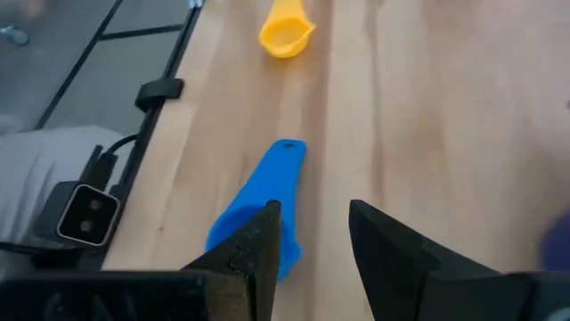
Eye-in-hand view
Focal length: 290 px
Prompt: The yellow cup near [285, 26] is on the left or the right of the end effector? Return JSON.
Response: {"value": "left"}

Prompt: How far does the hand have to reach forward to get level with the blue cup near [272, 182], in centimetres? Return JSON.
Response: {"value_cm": 10.0}

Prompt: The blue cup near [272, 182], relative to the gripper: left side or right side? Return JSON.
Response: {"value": "left"}

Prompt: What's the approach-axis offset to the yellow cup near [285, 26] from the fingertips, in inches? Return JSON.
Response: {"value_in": 9.5}

